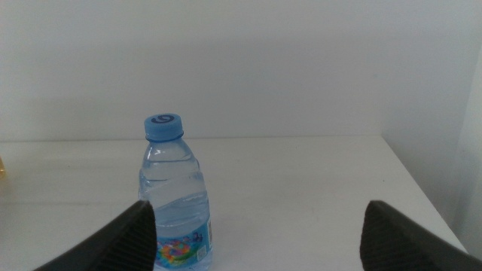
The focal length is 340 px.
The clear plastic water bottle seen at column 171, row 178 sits 12.0 in from the camera.
